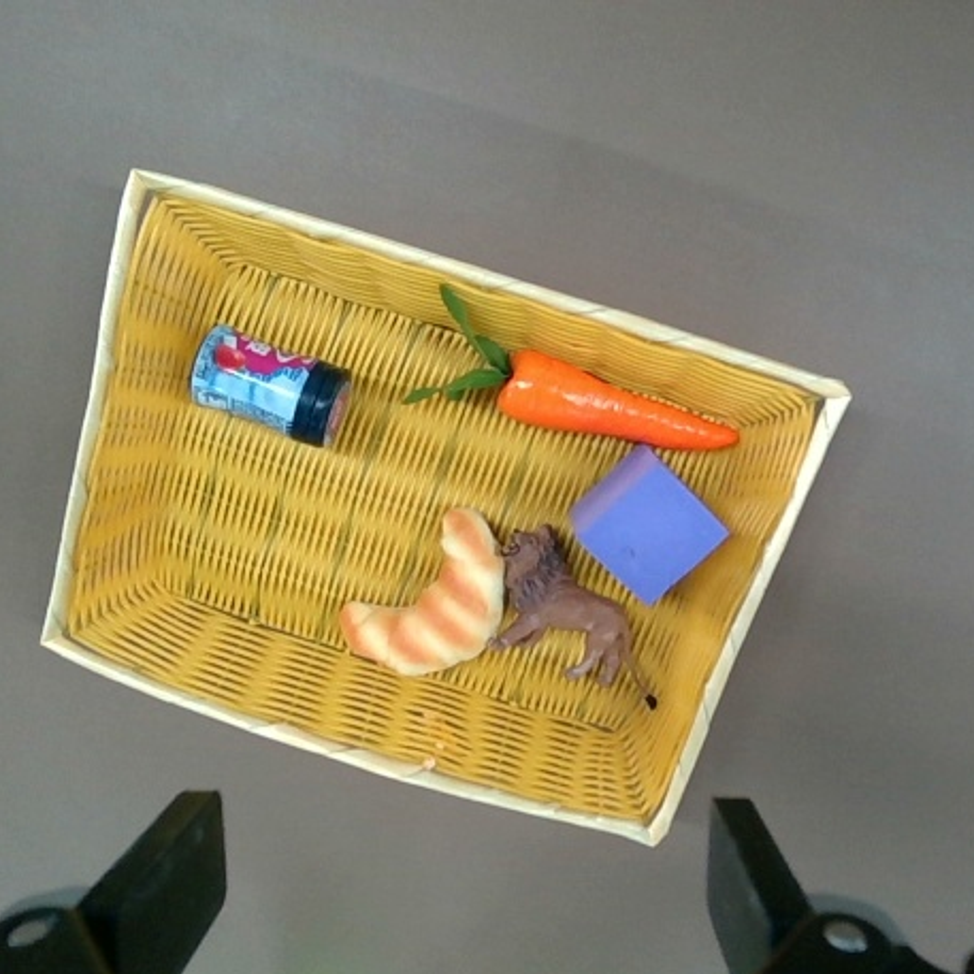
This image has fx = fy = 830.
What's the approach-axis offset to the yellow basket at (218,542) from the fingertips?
Close to 36.5 cm.
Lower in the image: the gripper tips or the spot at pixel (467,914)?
The spot at pixel (467,914) is lower in the image.
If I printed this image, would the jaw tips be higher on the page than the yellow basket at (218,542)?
No.
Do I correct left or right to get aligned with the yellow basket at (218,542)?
Left, that's it.
